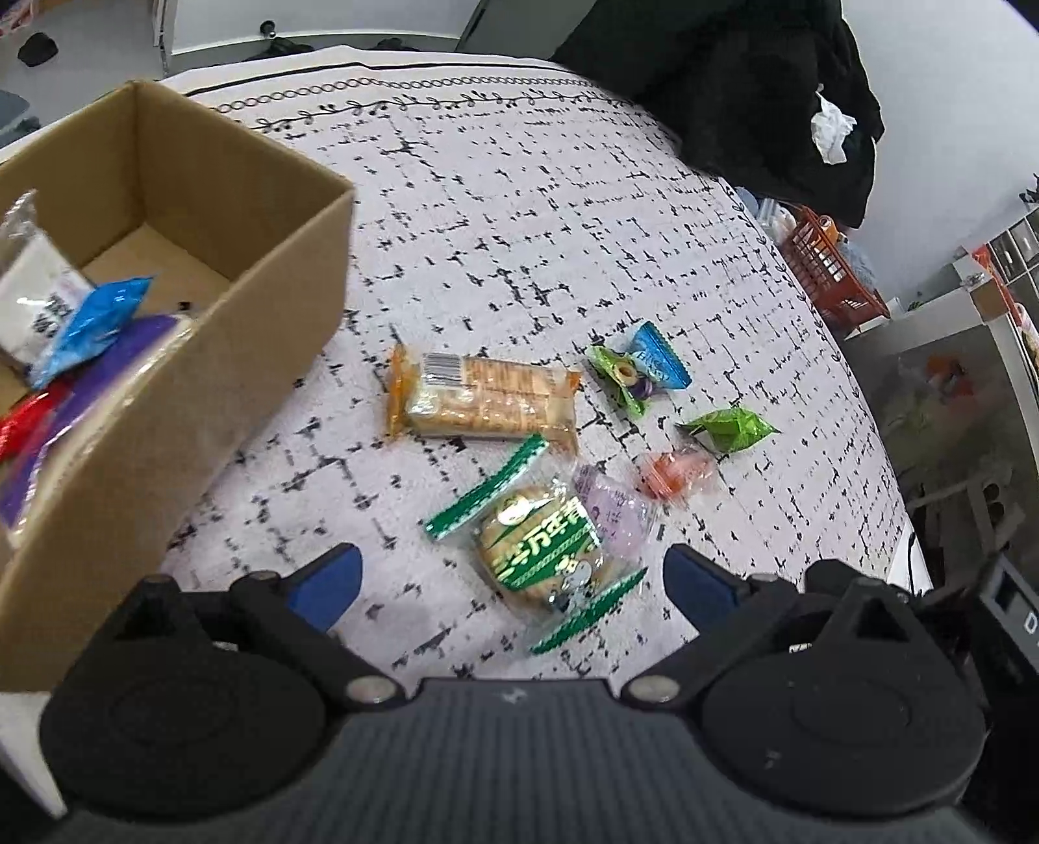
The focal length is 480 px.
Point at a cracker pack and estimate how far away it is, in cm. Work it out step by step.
Pixel: (488, 403)
Edges: (386, 388), (574, 407)
Apparent span = √((574 − 386)² + (407 − 388)²) = 189 px
Real span ≈ 9.1 cm
Depth = focal length × real span ÷ apparent span = 480 × 9.1 ÷ 189 = 23.1 cm
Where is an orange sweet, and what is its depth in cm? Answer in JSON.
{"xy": [675, 473], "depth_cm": 24.0}
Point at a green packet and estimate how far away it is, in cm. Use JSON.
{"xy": [730, 431], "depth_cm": 26.3}
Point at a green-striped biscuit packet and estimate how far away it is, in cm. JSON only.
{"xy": [545, 552], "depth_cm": 19.0}
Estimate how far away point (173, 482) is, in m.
0.125
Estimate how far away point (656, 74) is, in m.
0.408
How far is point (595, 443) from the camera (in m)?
0.257
